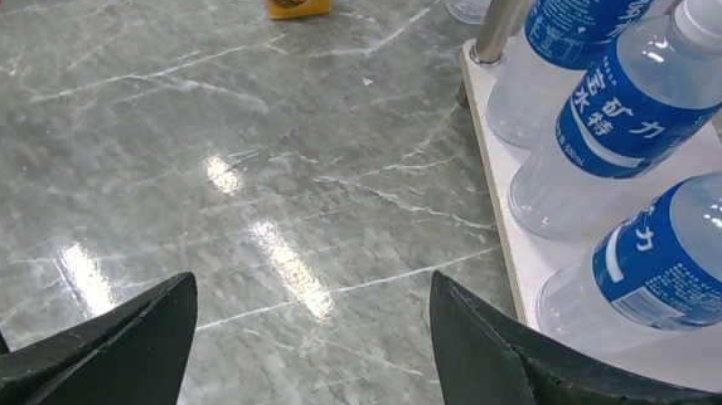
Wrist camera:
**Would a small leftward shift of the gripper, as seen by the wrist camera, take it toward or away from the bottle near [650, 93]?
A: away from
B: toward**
A

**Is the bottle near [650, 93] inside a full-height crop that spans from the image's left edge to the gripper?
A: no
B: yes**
A

